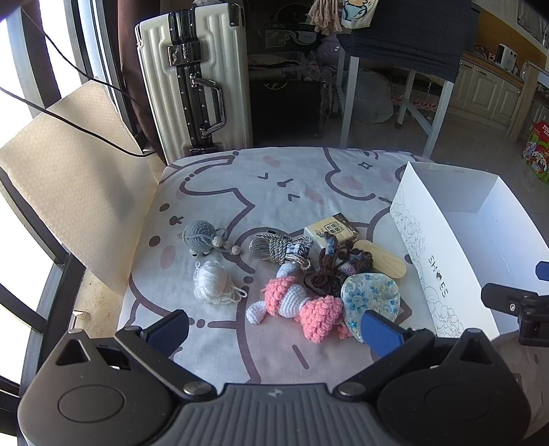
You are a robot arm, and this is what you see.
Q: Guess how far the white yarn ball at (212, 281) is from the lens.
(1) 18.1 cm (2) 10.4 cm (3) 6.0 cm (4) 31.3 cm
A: (4) 31.3 cm
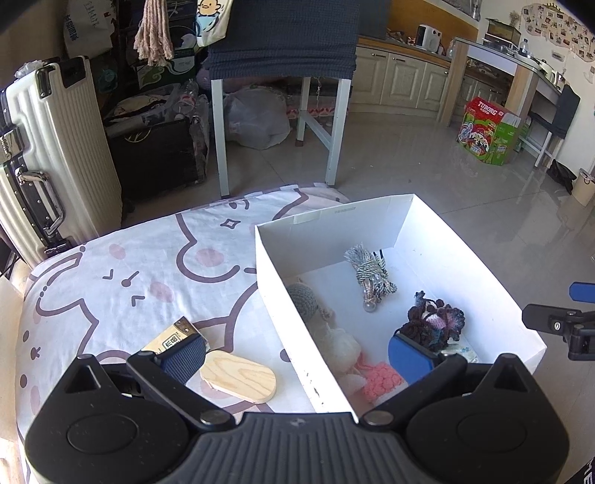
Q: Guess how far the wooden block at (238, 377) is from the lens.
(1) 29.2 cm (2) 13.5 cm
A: (1) 29.2 cm
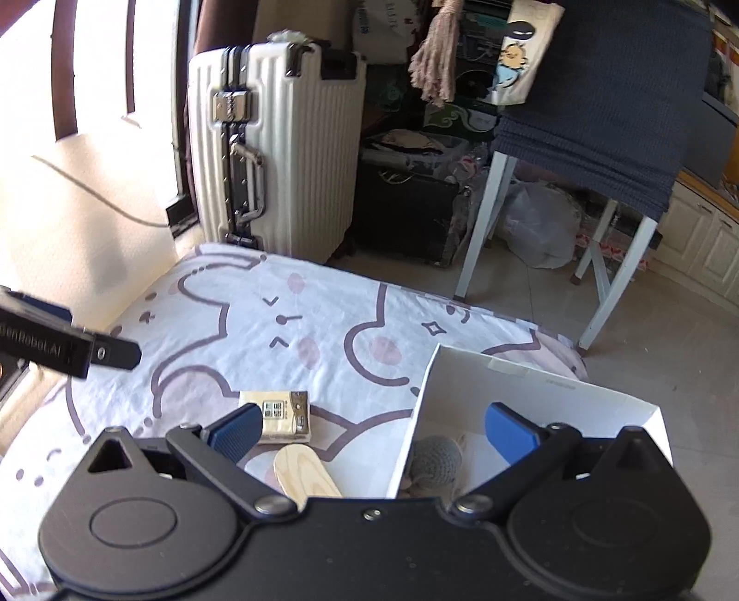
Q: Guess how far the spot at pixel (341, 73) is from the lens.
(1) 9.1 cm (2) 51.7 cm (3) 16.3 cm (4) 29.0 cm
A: (2) 51.7 cm
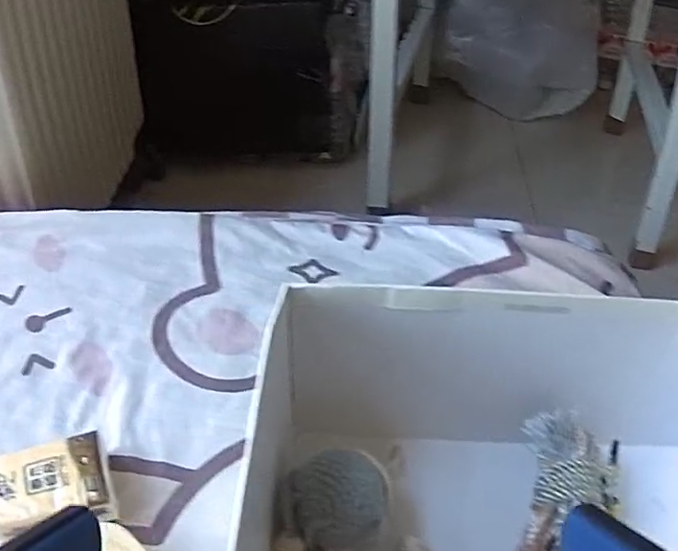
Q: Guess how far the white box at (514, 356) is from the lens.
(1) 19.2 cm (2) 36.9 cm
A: (2) 36.9 cm
